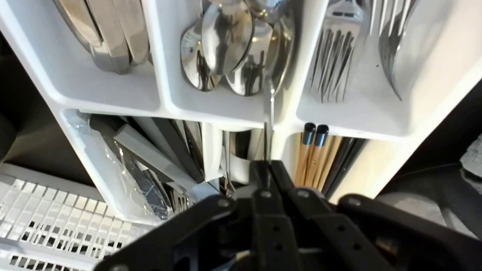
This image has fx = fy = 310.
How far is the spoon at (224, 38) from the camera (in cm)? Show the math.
Real size ≈ 3.2 cm
Endpoints: (201, 39), (252, 37)
Size in the image = √((252 - 201)² + (39 - 37)²) = 51 px
Depth = focal length × real size / size in the image = 310 × 3.2 / 51 = 19.5 cm
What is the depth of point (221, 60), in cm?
20.9
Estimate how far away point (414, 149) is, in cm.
22.6
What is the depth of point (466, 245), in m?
0.10
